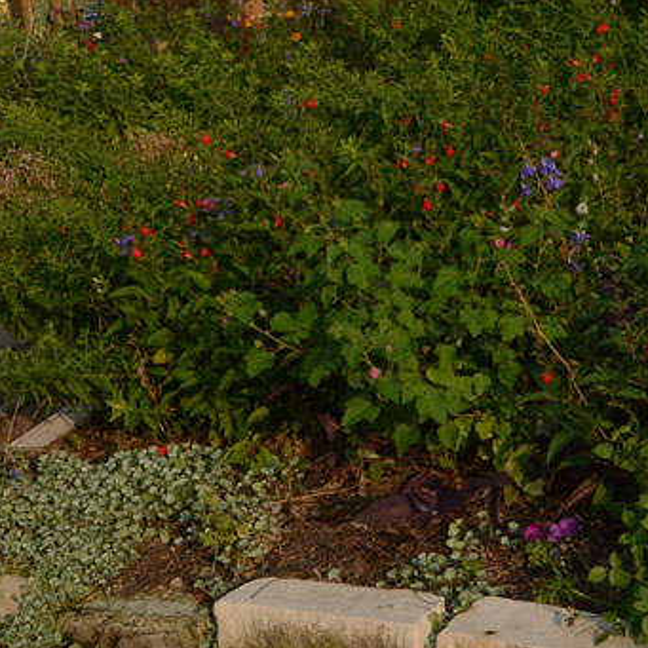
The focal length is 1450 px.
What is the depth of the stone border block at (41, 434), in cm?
448.0
